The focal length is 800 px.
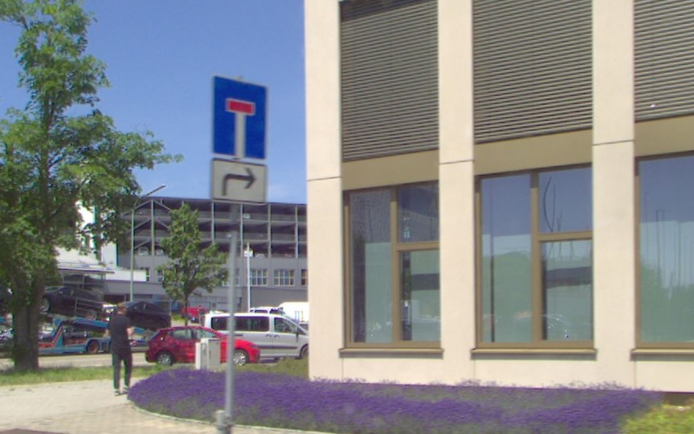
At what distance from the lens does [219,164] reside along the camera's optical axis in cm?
638

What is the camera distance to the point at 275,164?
661 centimetres

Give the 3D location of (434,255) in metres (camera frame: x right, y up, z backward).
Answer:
(1.66, -0.72, -15.22)

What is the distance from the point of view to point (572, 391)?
12.3m

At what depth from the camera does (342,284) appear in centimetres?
1549

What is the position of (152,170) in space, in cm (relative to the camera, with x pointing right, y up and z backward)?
(-620, 141, -2554)

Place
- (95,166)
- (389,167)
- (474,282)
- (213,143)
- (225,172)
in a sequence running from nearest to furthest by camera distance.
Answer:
(213,143)
(225,172)
(474,282)
(389,167)
(95,166)

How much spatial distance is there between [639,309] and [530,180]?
2.96 metres

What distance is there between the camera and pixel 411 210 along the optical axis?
1864 centimetres

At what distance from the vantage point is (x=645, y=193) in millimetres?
13459

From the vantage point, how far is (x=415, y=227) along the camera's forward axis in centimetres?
1545

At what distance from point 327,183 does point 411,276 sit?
387 centimetres

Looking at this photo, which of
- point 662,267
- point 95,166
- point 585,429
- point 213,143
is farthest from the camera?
point 95,166

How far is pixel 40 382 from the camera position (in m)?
20.4

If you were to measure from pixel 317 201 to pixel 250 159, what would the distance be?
30.7 ft

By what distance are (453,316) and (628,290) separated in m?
3.01

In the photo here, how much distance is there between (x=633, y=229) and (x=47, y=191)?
1733 centimetres

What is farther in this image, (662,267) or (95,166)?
(95,166)

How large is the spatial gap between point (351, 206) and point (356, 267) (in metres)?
1.23

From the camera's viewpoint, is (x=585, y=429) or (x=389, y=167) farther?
(x=389, y=167)

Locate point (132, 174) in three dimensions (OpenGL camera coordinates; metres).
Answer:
(-6.66, 1.24, -24.81)

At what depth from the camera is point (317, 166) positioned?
52.7 feet

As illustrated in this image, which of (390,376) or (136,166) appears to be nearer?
(390,376)
